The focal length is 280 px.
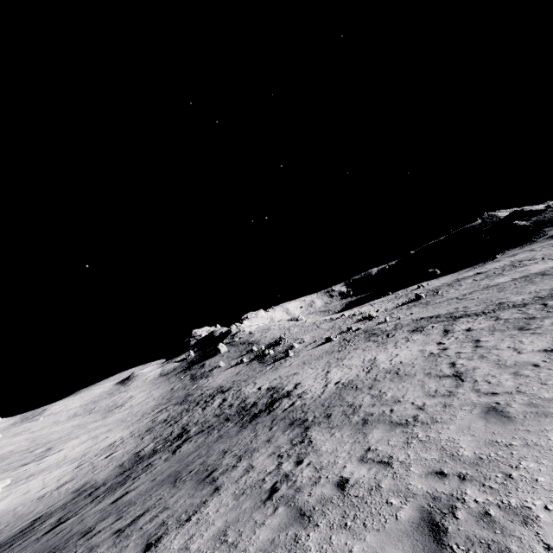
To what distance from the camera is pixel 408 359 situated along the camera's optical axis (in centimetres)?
1669

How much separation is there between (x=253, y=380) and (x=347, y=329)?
20349mm

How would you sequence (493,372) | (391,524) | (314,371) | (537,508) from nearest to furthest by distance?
1. (537,508)
2. (391,524)
3. (493,372)
4. (314,371)

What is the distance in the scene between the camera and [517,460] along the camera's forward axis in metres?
4.77

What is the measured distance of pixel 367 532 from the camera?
4.32 metres

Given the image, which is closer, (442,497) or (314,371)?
(442,497)

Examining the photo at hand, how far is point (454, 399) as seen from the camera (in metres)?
8.38

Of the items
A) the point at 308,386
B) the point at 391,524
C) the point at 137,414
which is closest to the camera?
the point at 391,524

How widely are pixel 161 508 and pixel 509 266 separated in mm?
64776

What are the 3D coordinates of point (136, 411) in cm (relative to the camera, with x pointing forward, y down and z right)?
(5275, 2580, -2662)

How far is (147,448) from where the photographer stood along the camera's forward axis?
2350 cm

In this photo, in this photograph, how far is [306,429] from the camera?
1096 centimetres

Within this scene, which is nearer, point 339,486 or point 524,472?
point 524,472

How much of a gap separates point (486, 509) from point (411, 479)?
1498 millimetres

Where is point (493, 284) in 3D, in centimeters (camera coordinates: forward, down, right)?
(3753, 111, 2950)

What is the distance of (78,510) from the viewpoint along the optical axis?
13367 mm

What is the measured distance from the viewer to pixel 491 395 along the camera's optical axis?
25.5 ft

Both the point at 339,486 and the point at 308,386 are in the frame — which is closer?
the point at 339,486

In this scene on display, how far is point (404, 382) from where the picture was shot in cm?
1223

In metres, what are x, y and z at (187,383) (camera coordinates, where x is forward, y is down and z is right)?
(63.53, 24.52, -20.55)

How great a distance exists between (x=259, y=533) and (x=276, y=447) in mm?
5047

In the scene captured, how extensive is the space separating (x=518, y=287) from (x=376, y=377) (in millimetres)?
23404

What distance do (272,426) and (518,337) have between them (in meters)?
12.2
